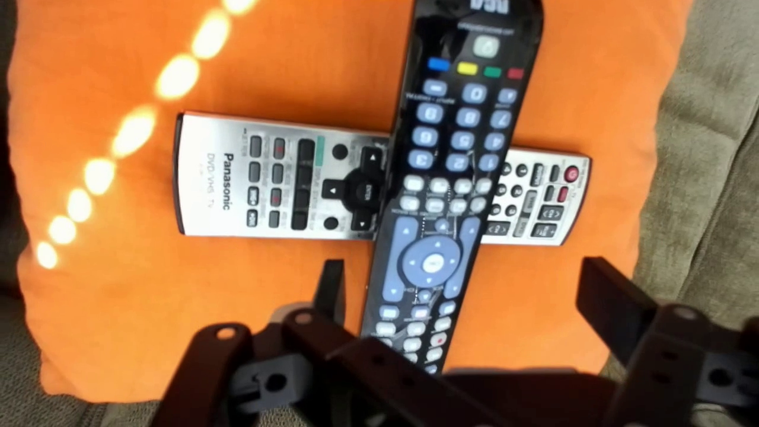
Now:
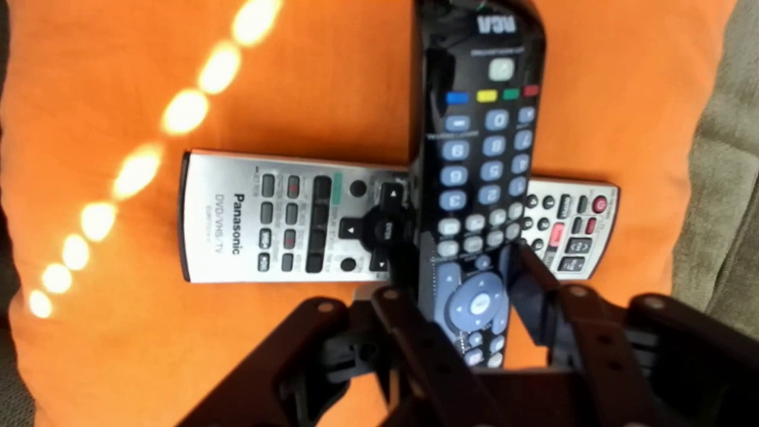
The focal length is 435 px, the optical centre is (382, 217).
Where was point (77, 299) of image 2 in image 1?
[81, 250]
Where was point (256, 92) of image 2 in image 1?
[247, 58]
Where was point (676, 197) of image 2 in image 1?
[642, 167]
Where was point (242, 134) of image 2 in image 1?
[234, 97]
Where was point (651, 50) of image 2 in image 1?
[616, 26]
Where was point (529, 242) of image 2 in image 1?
[502, 207]
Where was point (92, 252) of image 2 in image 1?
[95, 205]
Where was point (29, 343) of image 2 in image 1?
[37, 295]
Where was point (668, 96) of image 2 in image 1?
[633, 71]
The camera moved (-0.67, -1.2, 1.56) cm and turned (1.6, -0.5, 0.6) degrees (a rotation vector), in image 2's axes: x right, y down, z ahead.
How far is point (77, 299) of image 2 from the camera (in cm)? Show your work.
Same point in image 1: (81, 250)
Lens distortion: small
Without the rotation = (81, 250) rotated by (-1.6, 0.5, -0.6) degrees = (86, 265)
Disparity in y = 265 - 299 = -34 px
Pixels from centre = 265 - 217 = 48 px
Depth = (focal length * move down - pixels from centre * move ahead) / disparity = (435 * (-1.2) - 48 * 1.56) / (-34) = (-522 - 74.88) / (-34) = -596.88 / (-34) = 17.6 cm
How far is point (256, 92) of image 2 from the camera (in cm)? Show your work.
Same point in image 1: (247, 58)
Lens distortion: small
Without the rotation = (247, 58) rotated by (-1.6, 0.5, -0.6) degrees = (251, 73)
Disparity in y = 73 - 92 = -19 px
Pixels from centre = 73 - 217 = -144 px
Depth = (focal length * move down - pixels from centre * move ahead) / disparity = (435 * (-1.2) - (-144) * 1.56) / (-19) = (-522 - (-224.64)) / (-19) = -297.36 / (-19) = 15.7 cm
